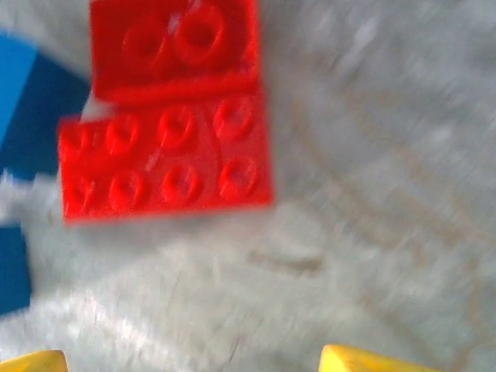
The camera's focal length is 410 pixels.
### Would pulling the red lego located at (172, 40) to the right bring it closer to the centre of the photo?
[A] yes
[B] no
[A]

### If a horizontal line swept up the image from its bottom edge, which would it touch first, the red lego located at (172, 40) or the smaller red block located at (178, 158)?
[A] the red lego
[B] the smaller red block
[B]

### To push the red lego located at (172, 40) off the farther of the photo's left and right edges, which side of it do I poke, left or right?
[A] right
[B] left
[B]

